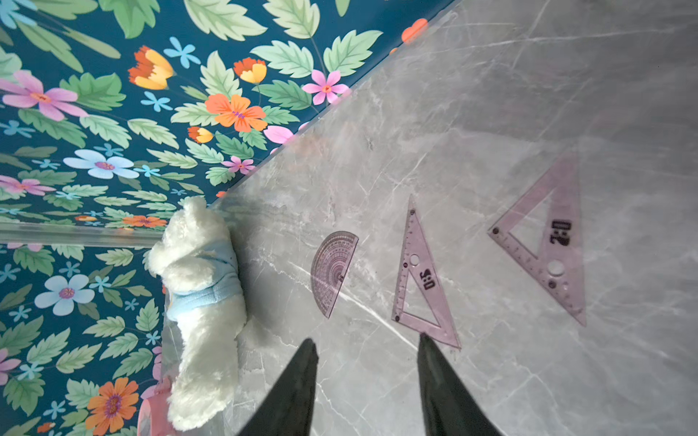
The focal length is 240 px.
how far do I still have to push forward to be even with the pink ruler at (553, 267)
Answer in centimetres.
About 8 cm.
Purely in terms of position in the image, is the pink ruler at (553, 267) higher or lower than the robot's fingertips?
Higher.
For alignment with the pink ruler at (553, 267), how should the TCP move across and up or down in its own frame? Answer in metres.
Right by 0.14 m, down by 0.02 m.
